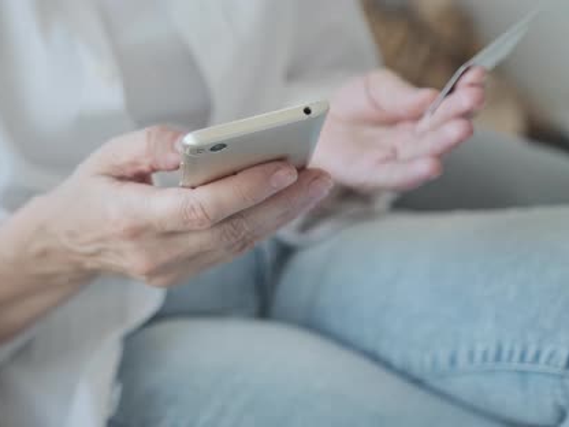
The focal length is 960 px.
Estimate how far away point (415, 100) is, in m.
0.542
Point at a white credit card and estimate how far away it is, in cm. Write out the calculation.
Pixel: (488, 55)
Edge pixels: (426, 112), (542, 10)
Size in pixels = √((542 − 426)² + (112 − 10)²) = 154 px
True size ≈ 7.8 cm
Depth = focal length × true size / size in pixels = 960 × 7.8 / 154 = 48.6 cm
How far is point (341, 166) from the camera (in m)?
0.579
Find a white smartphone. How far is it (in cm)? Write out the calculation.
Pixel: (252, 143)
Edge pixels: (182, 164), (323, 121)
Size in pixels = √((323 − 182)² + (164 − 121)²) = 147 px
True size ≈ 6.2 cm
Depth = focal length × true size / size in pixels = 960 × 6.2 / 147 = 40.5 cm
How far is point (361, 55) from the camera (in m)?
0.701
